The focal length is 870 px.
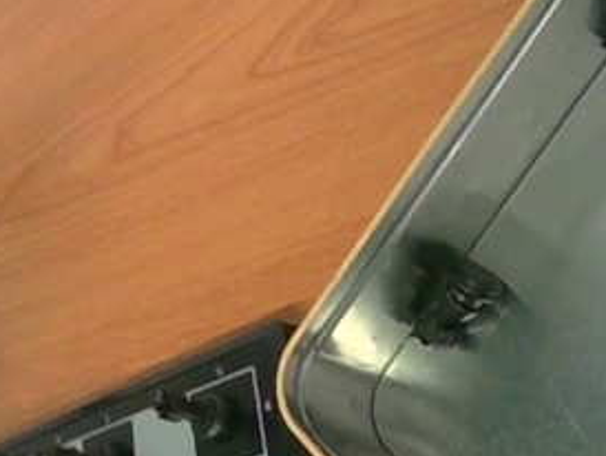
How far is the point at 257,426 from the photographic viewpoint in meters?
0.309

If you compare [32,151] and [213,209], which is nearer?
[213,209]

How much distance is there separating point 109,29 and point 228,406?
251 millimetres

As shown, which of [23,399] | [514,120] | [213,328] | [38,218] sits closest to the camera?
[514,120]

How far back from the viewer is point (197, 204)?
389 millimetres

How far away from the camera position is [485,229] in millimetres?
293

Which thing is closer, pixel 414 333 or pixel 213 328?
pixel 414 333

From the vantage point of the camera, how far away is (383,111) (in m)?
0.340

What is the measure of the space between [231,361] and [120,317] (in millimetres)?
91

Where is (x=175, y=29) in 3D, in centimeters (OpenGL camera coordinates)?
(-6.5, 10.1, -43.8)

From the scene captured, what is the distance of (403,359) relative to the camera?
0.968ft

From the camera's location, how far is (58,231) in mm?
448

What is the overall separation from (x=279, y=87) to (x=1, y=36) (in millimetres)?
269

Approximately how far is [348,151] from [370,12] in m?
0.061

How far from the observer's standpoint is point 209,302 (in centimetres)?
36.5

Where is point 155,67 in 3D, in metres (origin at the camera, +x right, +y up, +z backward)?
(-0.076, 0.082, -0.439)

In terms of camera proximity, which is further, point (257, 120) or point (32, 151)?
point (32, 151)

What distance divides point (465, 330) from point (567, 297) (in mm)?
33

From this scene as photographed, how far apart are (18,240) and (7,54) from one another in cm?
14.6

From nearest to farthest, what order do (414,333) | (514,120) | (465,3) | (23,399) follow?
(514,120) → (414,333) → (465,3) → (23,399)

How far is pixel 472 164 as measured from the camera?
26.8cm

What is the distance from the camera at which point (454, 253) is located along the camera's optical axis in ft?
0.944

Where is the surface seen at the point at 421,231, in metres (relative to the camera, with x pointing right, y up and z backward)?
(0.035, -0.001, -0.269)
